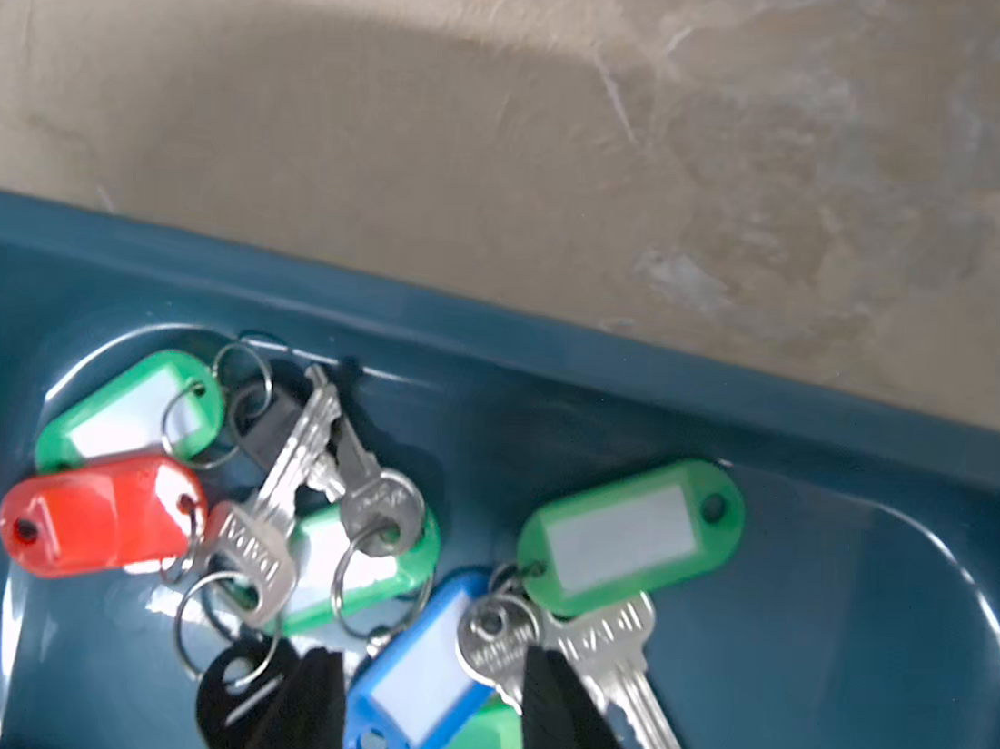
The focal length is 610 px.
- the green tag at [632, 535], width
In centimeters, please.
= 2.3
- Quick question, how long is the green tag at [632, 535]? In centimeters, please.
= 4.9
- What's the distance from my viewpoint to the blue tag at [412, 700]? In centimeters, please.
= 13.4
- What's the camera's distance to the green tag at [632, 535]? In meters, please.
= 0.126
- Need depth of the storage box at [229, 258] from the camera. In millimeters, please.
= 71
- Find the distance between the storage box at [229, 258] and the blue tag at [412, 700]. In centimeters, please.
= 10.5
